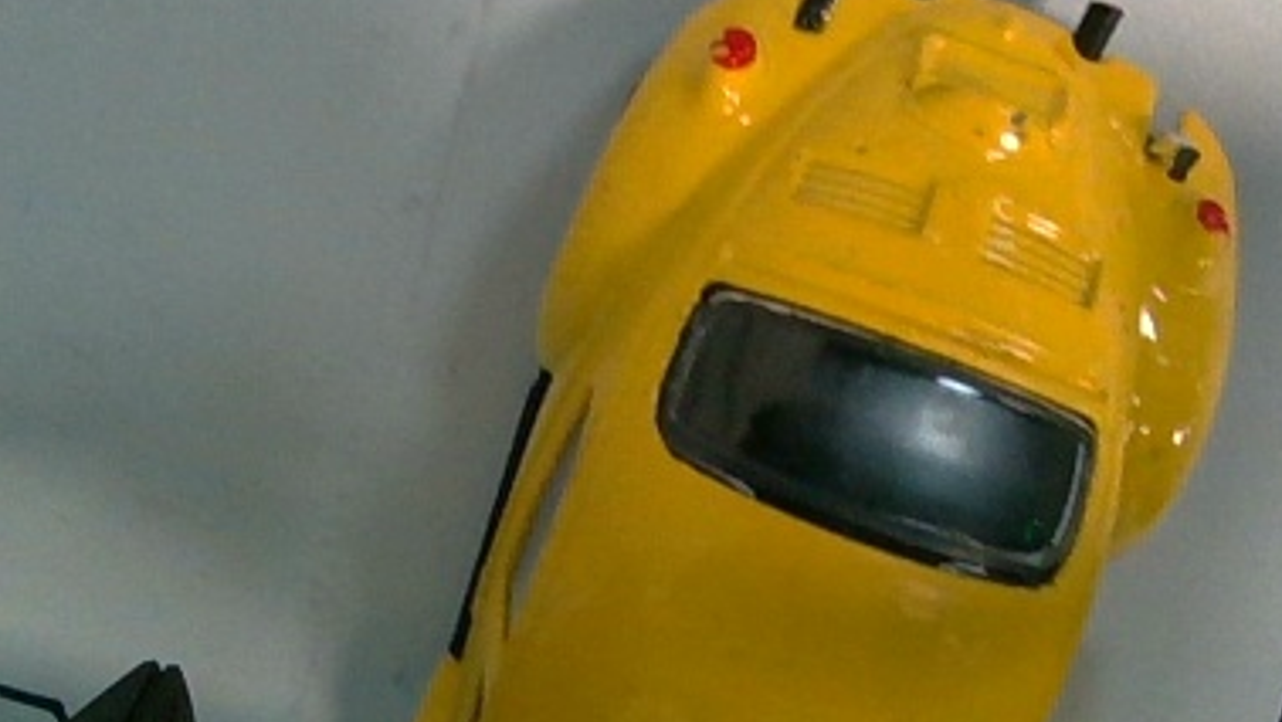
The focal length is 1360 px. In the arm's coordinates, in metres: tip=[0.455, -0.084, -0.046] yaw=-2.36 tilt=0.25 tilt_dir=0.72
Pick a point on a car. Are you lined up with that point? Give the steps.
Car: pixel (815, 540)
Going straight down, the gripper lands at: (710, 673)
Offset right in the picture ~ 0.006 m
Offset up in the picture ~ 0.019 m
Picture right, in the arm's axes = (cos(yaw), sin(yaw)) = (cos(-2.36), sin(-2.36)) = (-0.710, -0.704)
Picture up, in the arm's axes = (-sin(yaw), cos(yaw)) = (0.704, -0.710)
Move = offset right * picture right + offset up * picture up = 0.006 * (-0.710, -0.704) + 0.019 * (0.704, -0.710) = (0.009, -0.018) m
New position = tip + move = (0.455, -0.084) + (0.009, -0.018) = (0.464, -0.102) m
Length of the move = sqrt(0.009**2 + (-0.018)**2) = 0.02012 m
Lined up (within 0.02 m)? 0.02012 >= 0.02, so no
